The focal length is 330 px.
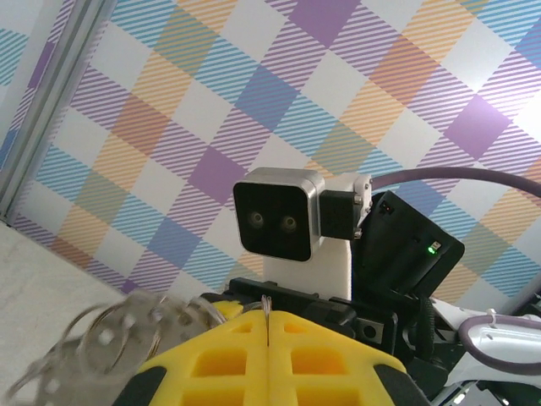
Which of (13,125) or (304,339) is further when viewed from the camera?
(13,125)

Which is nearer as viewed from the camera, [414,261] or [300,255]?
[300,255]

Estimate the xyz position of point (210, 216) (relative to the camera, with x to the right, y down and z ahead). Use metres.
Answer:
(-0.114, 0.025, 0.681)

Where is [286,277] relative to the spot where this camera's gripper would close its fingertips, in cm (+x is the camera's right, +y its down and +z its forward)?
(1.1, 0.8, 10.1)

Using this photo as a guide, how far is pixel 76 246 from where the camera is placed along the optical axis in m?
0.72

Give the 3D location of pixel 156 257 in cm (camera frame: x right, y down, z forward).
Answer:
(-23.4, 11.5, 71.3)

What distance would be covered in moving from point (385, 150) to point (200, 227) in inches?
15.62

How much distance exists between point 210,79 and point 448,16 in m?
0.42

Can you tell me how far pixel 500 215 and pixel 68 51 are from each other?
86.6cm

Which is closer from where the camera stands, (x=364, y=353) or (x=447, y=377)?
(x=364, y=353)

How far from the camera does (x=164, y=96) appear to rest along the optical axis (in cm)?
61.9

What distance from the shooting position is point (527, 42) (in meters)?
0.56

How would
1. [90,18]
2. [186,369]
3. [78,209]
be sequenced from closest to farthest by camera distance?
[186,369] → [90,18] → [78,209]

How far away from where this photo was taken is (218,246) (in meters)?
0.70

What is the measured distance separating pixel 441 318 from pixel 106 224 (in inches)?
25.24

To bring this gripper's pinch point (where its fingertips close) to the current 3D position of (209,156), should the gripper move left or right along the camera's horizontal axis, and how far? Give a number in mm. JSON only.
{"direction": "left", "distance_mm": 111}

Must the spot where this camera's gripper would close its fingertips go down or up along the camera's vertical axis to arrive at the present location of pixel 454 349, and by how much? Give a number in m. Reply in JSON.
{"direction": "down", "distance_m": 0.081}

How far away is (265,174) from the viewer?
17.2cm

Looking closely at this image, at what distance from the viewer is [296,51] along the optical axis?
585 millimetres

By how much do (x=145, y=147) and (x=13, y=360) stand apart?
396mm

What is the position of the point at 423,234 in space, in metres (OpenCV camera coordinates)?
(0.102, 0.020, 0.214)

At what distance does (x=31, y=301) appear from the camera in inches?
20.84

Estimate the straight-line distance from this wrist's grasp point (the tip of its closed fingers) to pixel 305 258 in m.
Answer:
0.08

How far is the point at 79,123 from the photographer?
64.0 centimetres

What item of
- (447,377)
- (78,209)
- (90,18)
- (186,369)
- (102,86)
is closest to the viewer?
(186,369)

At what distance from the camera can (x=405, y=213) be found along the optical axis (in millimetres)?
219

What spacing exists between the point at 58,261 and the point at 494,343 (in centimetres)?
69.1
